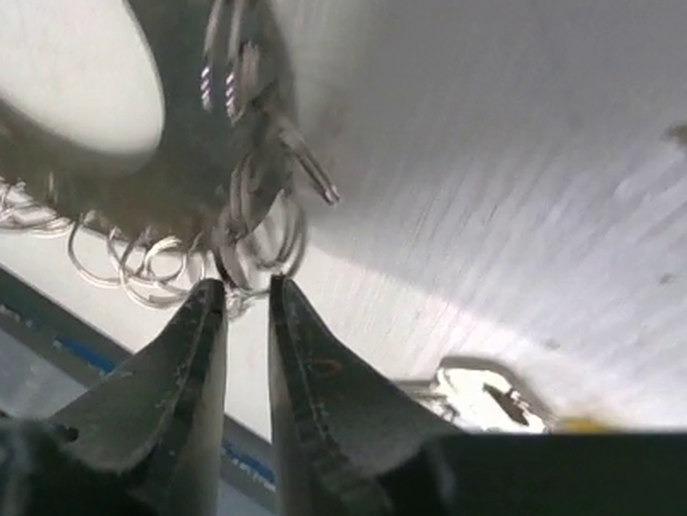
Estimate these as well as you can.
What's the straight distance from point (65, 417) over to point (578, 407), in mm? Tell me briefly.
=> The estimated distance from point (578, 407) to point (65, 417) is 113 millimeters.
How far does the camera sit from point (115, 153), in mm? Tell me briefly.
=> In camera coordinates, point (115, 153) has a depth of 160 millimeters.
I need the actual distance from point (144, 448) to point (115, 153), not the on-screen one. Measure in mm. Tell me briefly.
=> The direct distance between point (144, 448) and point (115, 153) works out to 107 millimeters.
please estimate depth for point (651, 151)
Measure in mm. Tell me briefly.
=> The depth of point (651, 151) is 99 millimeters.
